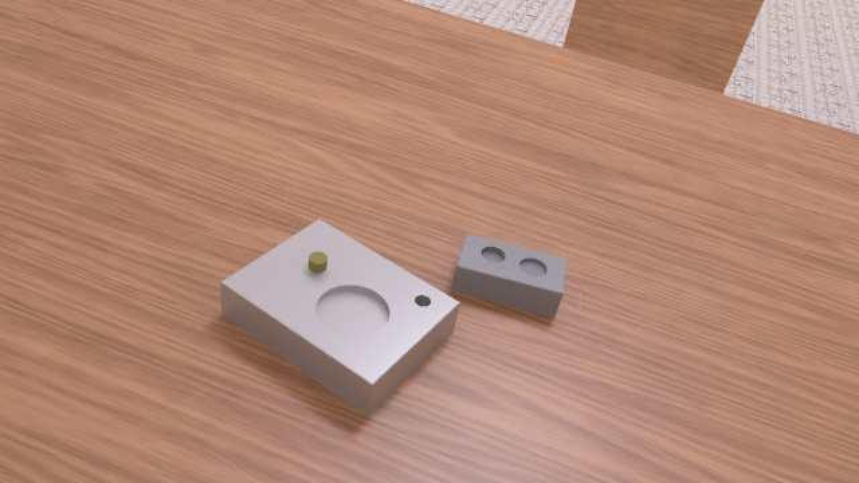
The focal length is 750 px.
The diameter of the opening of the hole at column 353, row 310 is 1.5 inches.
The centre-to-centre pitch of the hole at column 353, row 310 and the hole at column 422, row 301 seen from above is 1.5 inches.
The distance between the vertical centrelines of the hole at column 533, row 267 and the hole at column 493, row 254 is 1.0 inches.
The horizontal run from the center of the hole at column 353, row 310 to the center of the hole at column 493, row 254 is 4.0 inches.
